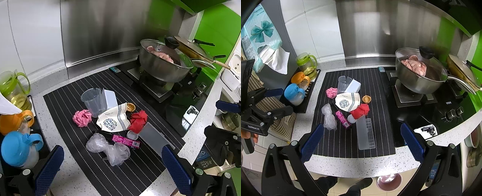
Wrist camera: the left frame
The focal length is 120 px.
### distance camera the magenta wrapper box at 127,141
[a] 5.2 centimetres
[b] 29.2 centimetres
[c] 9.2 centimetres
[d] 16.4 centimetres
[b] 29.2 centimetres

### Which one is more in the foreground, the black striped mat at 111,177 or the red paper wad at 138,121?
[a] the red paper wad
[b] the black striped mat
[b] the black striped mat

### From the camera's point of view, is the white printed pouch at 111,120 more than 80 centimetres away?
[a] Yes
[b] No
[b] No

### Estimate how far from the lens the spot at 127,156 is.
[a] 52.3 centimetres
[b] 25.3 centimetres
[b] 25.3 centimetres

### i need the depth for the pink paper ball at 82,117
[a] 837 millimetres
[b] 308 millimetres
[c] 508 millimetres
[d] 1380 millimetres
[b] 308 millimetres

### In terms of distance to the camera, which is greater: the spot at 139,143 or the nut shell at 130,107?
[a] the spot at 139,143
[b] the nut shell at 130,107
[b] the nut shell at 130,107

